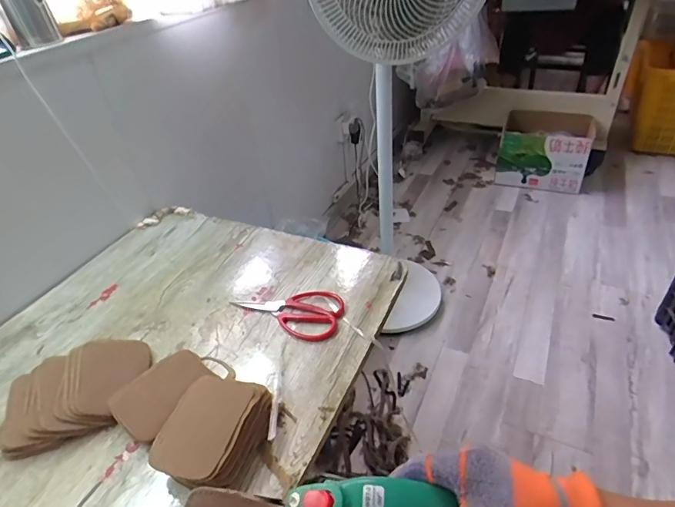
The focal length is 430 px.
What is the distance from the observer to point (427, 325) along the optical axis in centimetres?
140.1

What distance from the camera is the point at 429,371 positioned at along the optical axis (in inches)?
50.01

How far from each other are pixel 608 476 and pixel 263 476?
92.5 cm

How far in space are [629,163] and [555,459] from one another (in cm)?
164.8

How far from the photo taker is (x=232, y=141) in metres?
1.480

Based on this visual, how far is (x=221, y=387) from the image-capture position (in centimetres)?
55.2

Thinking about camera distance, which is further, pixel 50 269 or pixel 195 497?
pixel 50 269

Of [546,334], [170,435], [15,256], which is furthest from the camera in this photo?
[546,334]

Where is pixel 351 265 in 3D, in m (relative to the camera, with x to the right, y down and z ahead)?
(0.026, 0.022, 0.810)

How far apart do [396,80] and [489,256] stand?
102.9cm

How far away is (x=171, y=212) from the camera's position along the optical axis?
1.021 metres

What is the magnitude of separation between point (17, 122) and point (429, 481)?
0.819 metres

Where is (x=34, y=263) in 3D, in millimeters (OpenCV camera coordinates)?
(-552, 18, 791)

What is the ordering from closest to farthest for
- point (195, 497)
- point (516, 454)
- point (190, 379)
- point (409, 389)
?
point (195, 497), point (190, 379), point (516, 454), point (409, 389)

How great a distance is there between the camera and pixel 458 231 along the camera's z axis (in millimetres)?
1780

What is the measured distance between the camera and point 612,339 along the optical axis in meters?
1.313

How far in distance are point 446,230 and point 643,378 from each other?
2.743 feet

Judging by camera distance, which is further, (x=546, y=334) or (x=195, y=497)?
(x=546, y=334)

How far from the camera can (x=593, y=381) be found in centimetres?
121.0

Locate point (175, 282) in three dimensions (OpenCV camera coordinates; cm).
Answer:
(-30.5, 5.4, 81.5)

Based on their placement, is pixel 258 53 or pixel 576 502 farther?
pixel 258 53

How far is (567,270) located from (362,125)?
966mm

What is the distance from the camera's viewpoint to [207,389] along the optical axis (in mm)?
548
